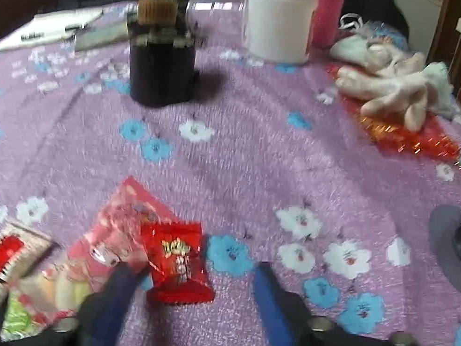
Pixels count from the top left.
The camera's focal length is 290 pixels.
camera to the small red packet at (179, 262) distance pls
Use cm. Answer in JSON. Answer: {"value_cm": 13.0}
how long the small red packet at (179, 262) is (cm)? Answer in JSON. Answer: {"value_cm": 4.2}
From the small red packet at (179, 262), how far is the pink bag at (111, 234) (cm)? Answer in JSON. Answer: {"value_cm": 3.7}
